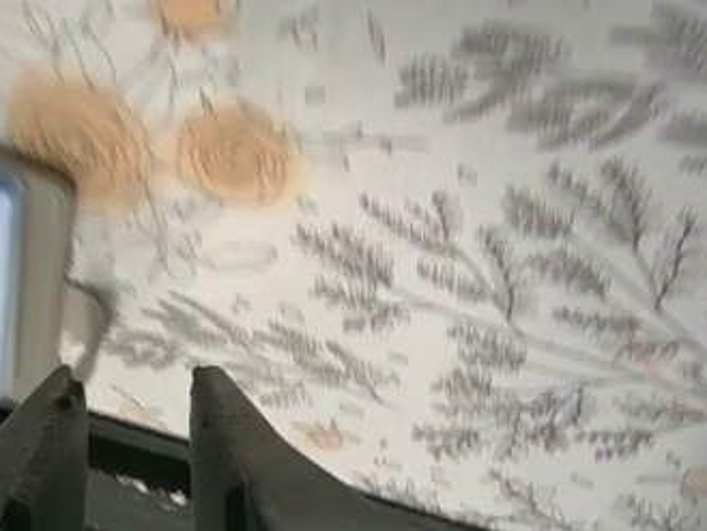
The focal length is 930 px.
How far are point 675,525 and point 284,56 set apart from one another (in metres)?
0.159

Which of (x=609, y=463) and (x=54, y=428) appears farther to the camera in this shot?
(x=609, y=463)

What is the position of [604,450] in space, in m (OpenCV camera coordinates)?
(0.060, 0.046, 0.250)

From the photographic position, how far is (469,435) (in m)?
0.259

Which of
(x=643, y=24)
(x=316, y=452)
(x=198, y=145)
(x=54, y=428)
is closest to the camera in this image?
(x=54, y=428)

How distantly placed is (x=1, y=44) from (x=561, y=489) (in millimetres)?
184

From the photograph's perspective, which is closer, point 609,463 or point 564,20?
point 564,20

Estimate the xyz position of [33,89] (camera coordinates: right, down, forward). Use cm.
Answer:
(-7.8, -4.3, 21.7)

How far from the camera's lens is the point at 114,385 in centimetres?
28.8

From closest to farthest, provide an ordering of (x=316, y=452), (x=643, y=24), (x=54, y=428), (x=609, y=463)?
1. (x=54, y=428)
2. (x=643, y=24)
3. (x=609, y=463)
4. (x=316, y=452)

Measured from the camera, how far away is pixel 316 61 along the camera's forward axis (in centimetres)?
19.5

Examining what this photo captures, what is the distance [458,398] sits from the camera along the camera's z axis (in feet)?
0.822

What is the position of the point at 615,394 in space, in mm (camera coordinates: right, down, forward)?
(59, 30, 236)

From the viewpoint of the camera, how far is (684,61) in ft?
0.589

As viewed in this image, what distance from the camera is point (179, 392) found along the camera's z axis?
0.280 metres

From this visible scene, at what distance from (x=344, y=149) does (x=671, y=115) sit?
6.3cm

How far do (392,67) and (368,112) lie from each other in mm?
12

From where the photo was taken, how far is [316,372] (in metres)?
0.258

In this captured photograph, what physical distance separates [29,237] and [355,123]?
0.318 ft

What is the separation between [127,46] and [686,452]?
0.533ft

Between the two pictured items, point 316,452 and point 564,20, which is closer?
point 564,20

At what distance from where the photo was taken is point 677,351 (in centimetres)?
22.3

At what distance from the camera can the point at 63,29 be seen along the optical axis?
20.3 centimetres
